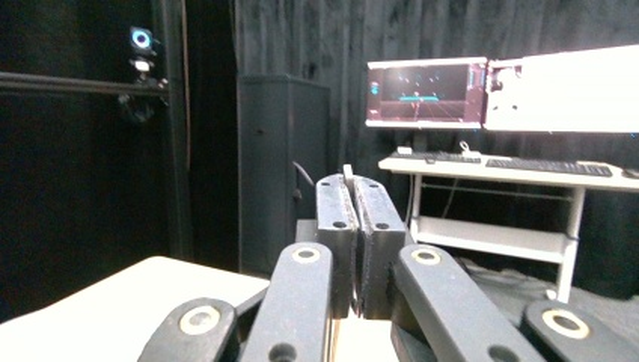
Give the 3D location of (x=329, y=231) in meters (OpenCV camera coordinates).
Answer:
(0.003, 0.012, 0.079)

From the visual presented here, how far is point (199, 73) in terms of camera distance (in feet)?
5.09

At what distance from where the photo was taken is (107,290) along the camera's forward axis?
2.106ft

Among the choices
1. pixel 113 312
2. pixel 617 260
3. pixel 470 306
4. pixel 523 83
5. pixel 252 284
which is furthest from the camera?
pixel 617 260

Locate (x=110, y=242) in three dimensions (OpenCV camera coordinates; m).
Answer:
(-0.928, 0.268, 1.453)

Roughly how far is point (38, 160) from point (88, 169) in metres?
0.18

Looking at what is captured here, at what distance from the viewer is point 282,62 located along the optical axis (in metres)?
2.33

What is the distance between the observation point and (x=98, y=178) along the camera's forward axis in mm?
1377

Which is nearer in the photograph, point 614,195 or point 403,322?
point 403,322

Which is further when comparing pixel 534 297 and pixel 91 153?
pixel 534 297

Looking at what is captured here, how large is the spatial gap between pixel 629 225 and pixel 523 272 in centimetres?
55.1

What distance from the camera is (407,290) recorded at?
0.07 metres

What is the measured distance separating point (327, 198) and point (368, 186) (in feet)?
0.05

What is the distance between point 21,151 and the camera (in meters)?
1.13

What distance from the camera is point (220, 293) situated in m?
0.64

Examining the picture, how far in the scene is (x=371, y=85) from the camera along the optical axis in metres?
1.89

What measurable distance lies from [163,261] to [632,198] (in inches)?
81.47

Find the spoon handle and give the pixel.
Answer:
(347, 171)
